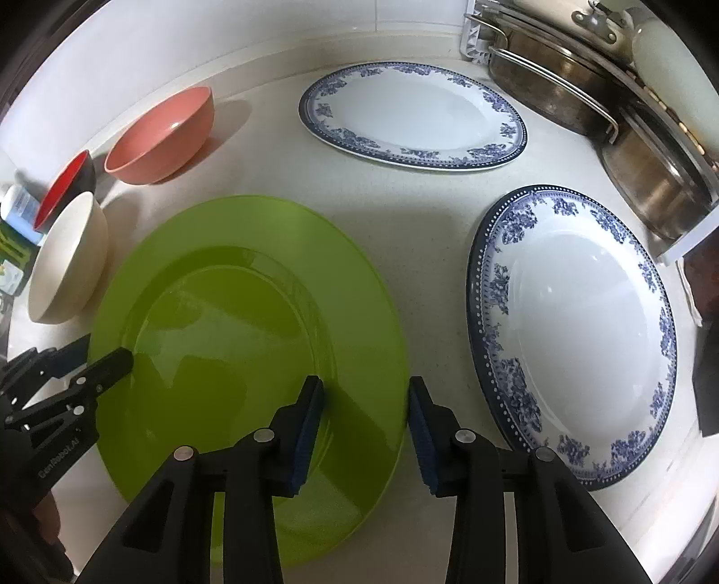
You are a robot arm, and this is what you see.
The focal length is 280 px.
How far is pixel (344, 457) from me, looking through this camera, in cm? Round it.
10cm from the camera.

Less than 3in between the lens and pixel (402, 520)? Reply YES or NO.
NO

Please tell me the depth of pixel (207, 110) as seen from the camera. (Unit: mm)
Estimated at 162mm.

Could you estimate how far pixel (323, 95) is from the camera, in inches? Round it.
Close to 8in.

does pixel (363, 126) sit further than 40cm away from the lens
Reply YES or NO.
NO

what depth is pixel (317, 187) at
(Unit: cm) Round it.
Somewhere near 17cm.

